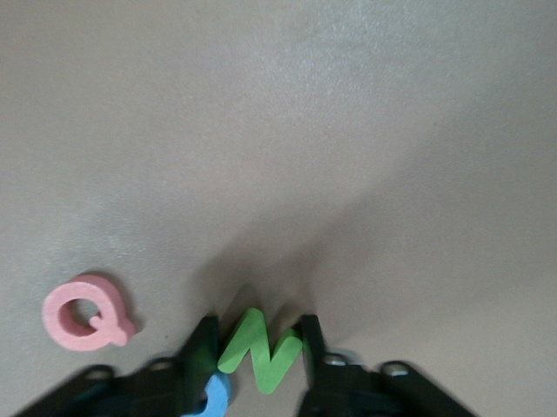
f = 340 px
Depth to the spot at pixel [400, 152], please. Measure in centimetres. 14.3
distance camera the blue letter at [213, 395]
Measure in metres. 0.145
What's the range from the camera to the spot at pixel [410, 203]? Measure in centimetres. 14.7
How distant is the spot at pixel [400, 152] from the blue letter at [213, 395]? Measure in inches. 5.2
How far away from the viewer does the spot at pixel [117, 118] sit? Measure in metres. 0.140
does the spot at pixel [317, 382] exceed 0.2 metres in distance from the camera no
